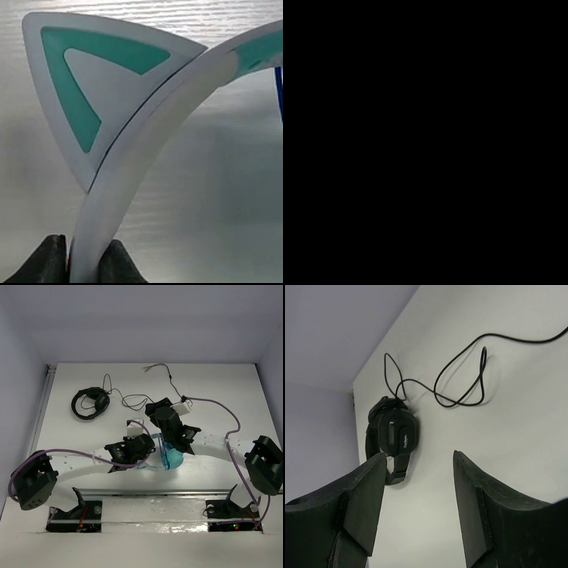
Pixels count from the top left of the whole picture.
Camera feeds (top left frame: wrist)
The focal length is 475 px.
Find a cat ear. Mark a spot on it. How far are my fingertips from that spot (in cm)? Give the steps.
Where the fingertips would meet: pixel (83, 246), depth ≈ 14.9 cm
Cat ear: pixel (93, 80), depth ≈ 13.0 cm
Ahead = object depth - fingertip depth = 13.0 - 14.9 = -1.9 cm
Right of the fingertips ≈ 0.3 cm
Down from the fingertips ≈ -4.8 cm
Distance = sqrt(ahead^2 + right^2 + down^2) = sqrt((-1.9)^2 + 0.3^2 + (-4.8)^2) = 5.2 cm
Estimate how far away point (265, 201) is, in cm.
22.5
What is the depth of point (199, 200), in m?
0.219
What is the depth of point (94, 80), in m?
0.130
